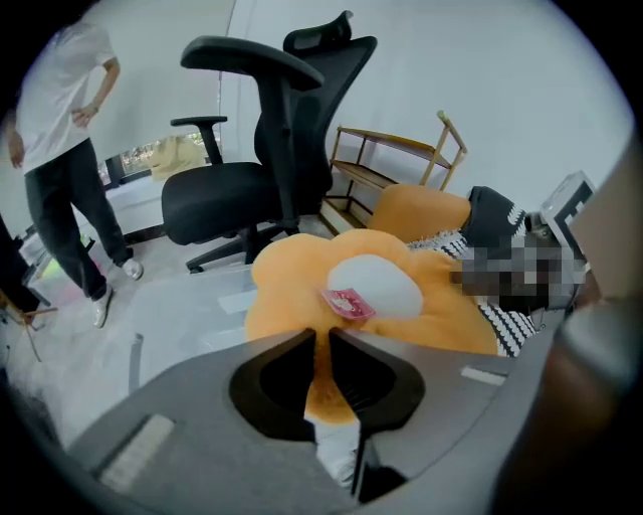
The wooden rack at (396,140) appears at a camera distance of 51.8 cm.
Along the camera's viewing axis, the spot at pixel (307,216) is 120.8 cm out.
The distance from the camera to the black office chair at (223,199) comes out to 29.6 cm.
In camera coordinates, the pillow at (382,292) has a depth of 14.7 cm.
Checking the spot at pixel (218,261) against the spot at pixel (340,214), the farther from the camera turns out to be the spot at pixel (340,214).
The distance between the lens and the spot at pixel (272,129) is 21.7 cm.
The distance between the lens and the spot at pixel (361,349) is 7.0 cm.
